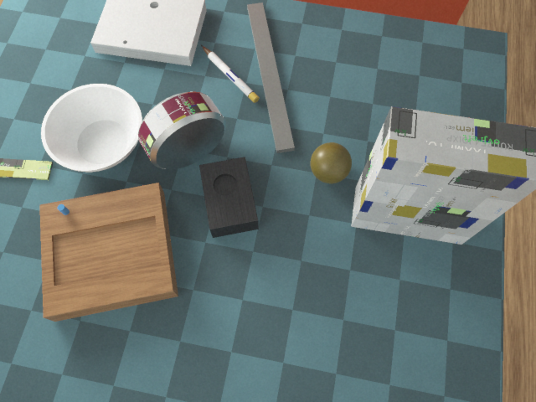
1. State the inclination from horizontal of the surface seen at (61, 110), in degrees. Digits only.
67
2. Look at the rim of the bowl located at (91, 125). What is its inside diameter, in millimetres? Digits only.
96
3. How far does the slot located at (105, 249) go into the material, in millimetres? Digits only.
3
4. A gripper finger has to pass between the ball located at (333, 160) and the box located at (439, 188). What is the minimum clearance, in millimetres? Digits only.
12
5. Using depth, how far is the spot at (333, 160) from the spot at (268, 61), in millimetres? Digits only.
164
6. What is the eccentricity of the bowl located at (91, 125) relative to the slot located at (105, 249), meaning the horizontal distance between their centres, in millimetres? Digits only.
132
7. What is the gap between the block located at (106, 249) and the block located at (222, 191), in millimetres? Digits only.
42
